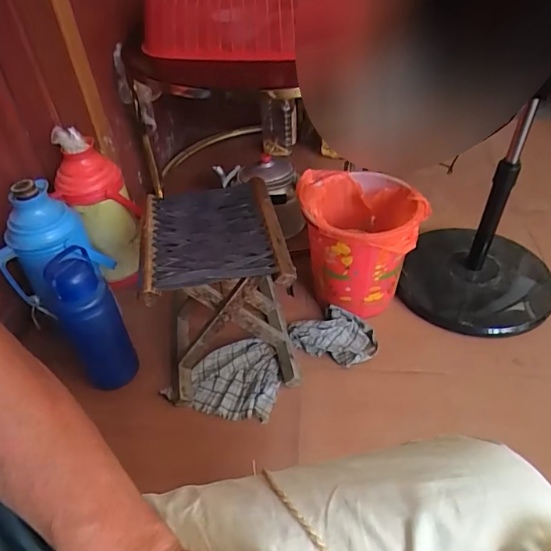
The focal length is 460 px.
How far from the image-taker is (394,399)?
0.895 meters

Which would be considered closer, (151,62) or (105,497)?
(105,497)

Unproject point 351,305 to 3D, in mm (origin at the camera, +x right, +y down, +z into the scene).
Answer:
(171, 68, 1042)

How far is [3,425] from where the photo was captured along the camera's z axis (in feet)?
1.005

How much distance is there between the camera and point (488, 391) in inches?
35.03

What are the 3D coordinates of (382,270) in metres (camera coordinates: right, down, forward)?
(0.225, -0.010, 0.972)

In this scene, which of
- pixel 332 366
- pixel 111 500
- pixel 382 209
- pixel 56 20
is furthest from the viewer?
pixel 382 209

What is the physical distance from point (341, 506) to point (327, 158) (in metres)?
1.499

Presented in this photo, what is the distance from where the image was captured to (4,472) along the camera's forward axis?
0.295 meters

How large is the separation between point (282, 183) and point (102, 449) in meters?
0.994

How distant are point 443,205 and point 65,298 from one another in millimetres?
1140

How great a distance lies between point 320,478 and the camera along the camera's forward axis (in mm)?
358

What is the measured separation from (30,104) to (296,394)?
78.8 centimetres

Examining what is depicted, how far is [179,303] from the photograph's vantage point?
3.755 ft

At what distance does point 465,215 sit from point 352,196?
1.840ft

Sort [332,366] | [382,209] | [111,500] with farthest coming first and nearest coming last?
1. [382,209]
2. [332,366]
3. [111,500]

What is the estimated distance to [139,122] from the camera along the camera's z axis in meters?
1.252

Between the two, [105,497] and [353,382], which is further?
[353,382]

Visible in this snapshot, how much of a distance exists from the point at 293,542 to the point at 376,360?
0.687 m

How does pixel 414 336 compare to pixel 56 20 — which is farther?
pixel 414 336

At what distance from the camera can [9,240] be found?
845 millimetres

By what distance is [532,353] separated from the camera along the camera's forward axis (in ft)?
3.128

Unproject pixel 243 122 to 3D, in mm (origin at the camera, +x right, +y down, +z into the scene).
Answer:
(-116, -560, 1691)
